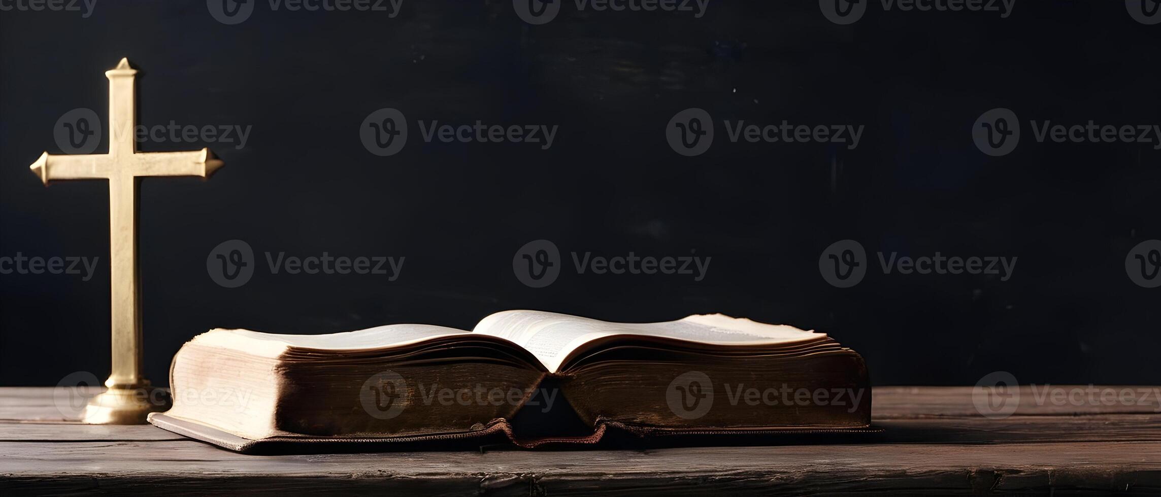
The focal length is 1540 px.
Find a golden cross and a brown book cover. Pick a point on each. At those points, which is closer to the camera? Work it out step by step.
Golden cross: at (126, 240), depth ≈ 81.3 cm
Brown book cover: at (516, 386), depth ≈ 70.5 cm
Compare the depths: 70.5 < 81.3
Closer: brown book cover
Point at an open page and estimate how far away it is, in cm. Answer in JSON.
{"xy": [584, 331], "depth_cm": 74.9}
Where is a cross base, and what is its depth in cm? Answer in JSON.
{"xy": [126, 404], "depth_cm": 79.6}
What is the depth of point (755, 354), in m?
0.73
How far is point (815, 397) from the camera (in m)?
0.73
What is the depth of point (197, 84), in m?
1.08
